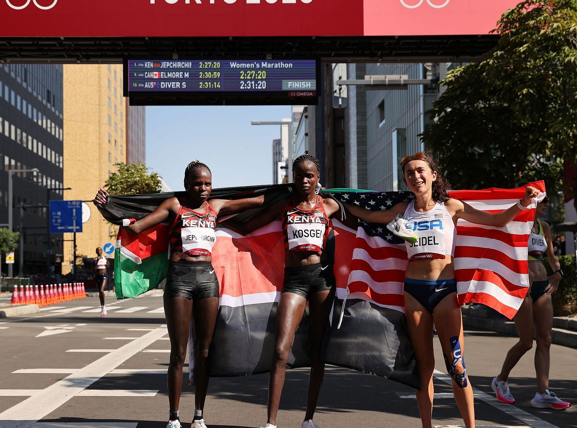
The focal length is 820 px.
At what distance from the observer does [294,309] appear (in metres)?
6.04

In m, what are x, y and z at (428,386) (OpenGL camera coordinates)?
(1.03, -1.28, -6.02)

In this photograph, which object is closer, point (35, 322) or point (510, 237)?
point (510, 237)

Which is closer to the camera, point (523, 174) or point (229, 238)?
point (229, 238)

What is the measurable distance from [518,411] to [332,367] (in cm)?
396

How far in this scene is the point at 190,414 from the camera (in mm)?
7442

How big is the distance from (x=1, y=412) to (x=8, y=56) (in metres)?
15.5

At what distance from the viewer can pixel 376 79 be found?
25193 millimetres

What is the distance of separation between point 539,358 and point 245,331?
122 inches

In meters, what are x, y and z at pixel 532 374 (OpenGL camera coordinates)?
(3.07, -2.03, -10.26)

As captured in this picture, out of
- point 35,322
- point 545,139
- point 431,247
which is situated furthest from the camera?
point 35,322

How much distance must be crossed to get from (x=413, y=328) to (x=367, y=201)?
3.93ft

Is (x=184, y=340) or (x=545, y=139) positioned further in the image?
(x=545, y=139)

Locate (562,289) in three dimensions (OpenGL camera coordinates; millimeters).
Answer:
(6089, -1685, -18084)

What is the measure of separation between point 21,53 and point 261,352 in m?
16.7

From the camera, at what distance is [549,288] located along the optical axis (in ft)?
25.9

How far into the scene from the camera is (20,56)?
69.0ft

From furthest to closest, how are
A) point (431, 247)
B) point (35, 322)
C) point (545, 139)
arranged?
point (35, 322)
point (545, 139)
point (431, 247)

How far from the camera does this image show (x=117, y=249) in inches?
262

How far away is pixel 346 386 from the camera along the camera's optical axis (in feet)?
30.6

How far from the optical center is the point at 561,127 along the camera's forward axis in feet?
51.1

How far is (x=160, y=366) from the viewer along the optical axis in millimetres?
11070

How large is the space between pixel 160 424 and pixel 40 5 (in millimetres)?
14809
